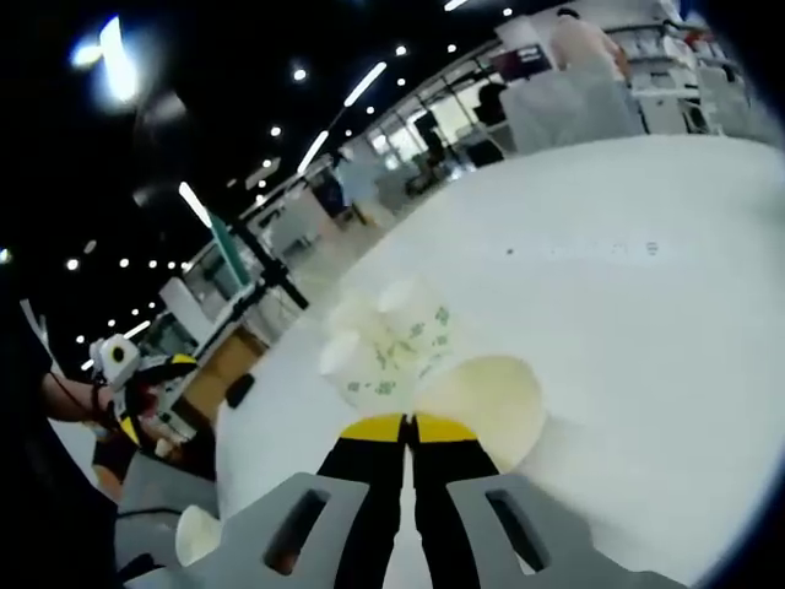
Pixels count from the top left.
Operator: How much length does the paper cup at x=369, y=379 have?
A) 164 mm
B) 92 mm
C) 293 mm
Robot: B
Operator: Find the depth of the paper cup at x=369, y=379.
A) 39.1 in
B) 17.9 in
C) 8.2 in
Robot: C
